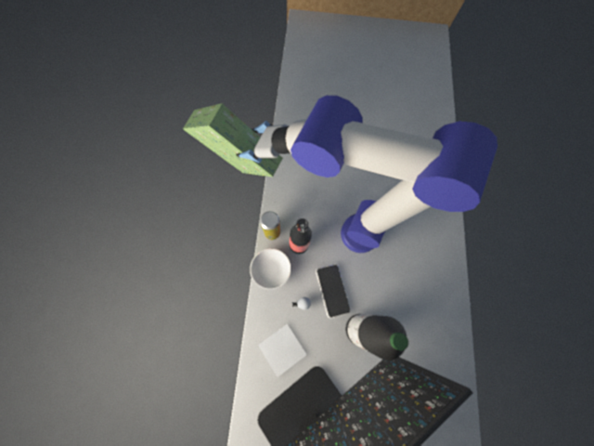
- I want to know how far the can @ (270, 225) is from the camera.
[A] 9.2 cm [B] 18.7 cm [C] 76.6 cm [D] 37.8 cm
- C
- Need depth of the bowl @ (270, 268) from the camera.
[A] 141.9 cm [B] 86.1 cm [C] 233.9 cm
- B
- Pick the nearer of the box @ (229, 138) and the phone @ (333, 291).
[A] the phone [B] the box
- B
